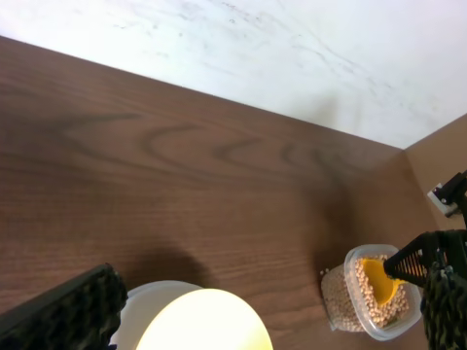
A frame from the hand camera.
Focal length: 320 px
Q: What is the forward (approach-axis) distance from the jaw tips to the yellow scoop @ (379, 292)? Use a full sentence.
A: The axial distance from the jaws to the yellow scoop @ (379, 292) is 25.6 cm.
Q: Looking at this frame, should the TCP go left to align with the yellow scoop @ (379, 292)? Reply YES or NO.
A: NO.
